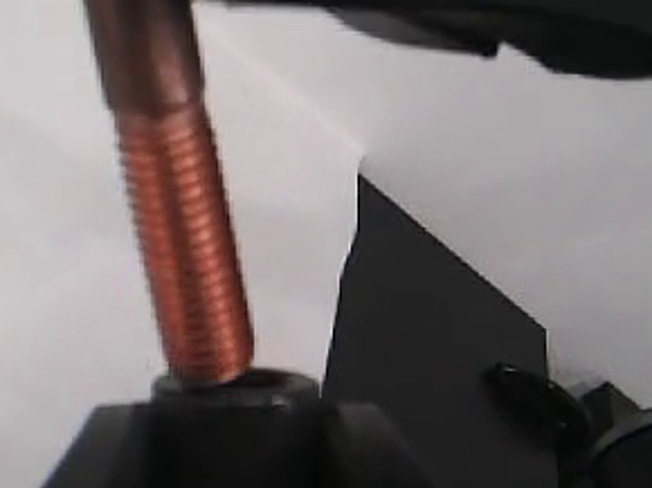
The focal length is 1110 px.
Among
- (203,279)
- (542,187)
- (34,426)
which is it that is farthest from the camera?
(542,187)

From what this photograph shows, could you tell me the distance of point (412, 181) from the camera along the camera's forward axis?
72.5 centimetres

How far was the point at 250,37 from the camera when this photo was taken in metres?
0.699

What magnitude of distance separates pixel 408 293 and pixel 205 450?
22.18 inches

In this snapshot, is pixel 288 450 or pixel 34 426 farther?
pixel 34 426

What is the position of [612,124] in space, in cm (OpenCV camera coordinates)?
(16.9, -7.2, 68.0)

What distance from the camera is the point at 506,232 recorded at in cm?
73.3

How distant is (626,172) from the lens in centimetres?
69.5

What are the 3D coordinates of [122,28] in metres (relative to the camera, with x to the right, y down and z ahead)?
(-0.017, -0.018, 0.092)

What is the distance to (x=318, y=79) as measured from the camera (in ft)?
2.303

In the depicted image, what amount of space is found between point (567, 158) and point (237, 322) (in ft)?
2.004

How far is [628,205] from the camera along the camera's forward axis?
2.318 feet

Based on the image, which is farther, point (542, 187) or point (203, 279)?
point (542, 187)

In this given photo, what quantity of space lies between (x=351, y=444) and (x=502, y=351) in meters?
0.608

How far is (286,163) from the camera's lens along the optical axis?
2.175 ft

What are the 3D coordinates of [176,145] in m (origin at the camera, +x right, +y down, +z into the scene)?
(-0.013, -0.009, 0.099)

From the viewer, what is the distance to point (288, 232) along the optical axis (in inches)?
24.34

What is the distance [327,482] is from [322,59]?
607 millimetres

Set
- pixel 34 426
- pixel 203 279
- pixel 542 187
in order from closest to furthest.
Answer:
pixel 203 279, pixel 34 426, pixel 542 187

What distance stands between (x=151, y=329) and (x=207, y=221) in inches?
15.70

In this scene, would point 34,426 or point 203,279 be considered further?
point 34,426

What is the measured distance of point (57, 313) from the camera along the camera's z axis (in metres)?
0.460

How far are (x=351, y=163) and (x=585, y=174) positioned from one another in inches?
5.63
